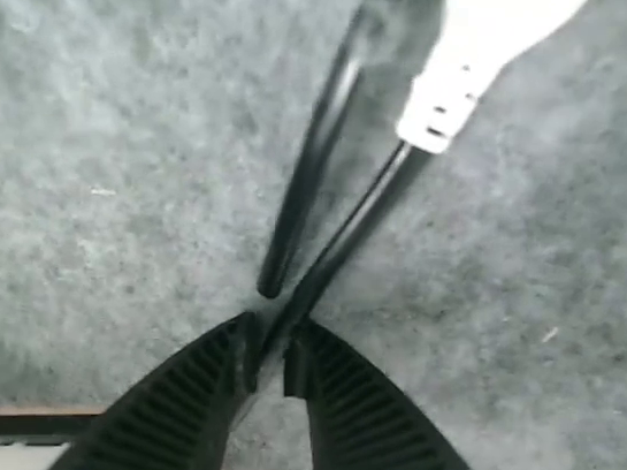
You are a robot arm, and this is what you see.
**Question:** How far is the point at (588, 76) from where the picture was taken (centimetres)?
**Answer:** 9.8 cm

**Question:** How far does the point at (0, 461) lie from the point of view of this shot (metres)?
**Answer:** 0.155 m

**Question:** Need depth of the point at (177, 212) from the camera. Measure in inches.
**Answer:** 4.6 in

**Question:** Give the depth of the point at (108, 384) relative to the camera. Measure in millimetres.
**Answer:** 147 mm

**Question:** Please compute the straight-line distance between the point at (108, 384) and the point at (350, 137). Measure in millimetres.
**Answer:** 100 mm

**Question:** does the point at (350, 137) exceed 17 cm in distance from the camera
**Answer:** no

